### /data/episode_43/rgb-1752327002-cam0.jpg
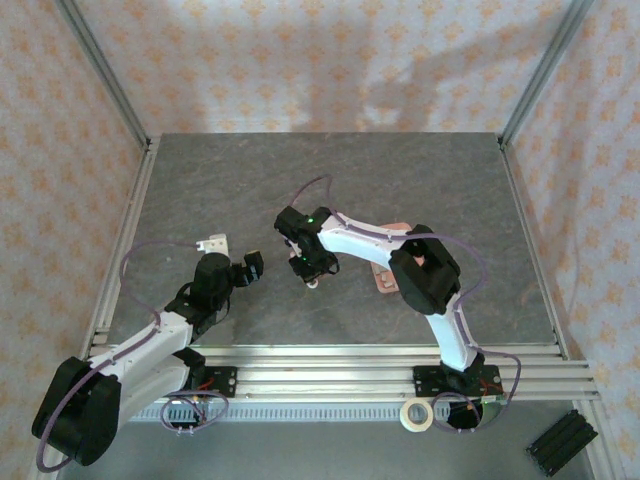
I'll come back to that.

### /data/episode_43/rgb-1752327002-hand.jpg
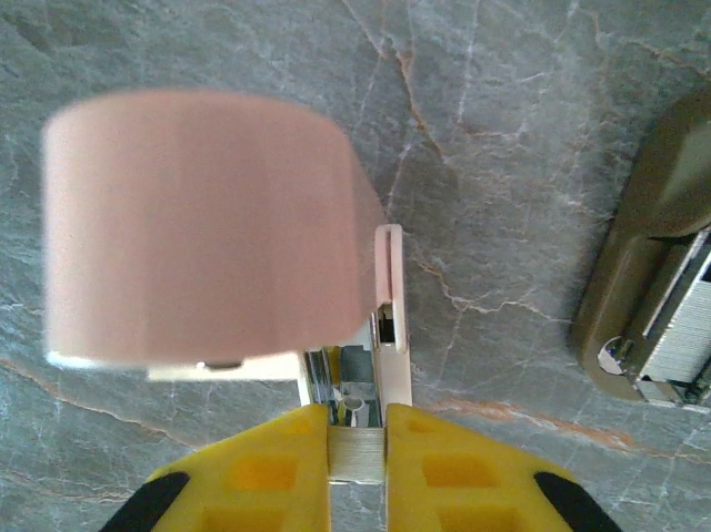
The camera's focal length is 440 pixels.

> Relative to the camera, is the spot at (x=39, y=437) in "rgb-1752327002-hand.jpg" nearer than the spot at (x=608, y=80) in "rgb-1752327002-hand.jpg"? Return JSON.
{"result": false}
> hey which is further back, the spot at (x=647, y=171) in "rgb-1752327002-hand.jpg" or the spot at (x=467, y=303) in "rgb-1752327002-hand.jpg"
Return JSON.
{"result": "spot at (x=467, y=303) in \"rgb-1752327002-hand.jpg\""}
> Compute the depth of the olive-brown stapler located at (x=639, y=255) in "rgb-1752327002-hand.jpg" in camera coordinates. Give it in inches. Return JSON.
{"result_in": 3.3}
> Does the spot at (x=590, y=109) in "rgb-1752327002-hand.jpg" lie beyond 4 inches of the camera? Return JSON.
{"result": false}
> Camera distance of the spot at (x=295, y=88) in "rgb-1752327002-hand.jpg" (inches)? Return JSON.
{"result_in": 3.5}
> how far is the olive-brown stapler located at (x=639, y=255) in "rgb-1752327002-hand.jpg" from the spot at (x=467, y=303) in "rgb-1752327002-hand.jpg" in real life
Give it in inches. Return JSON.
{"result_in": 1.4}
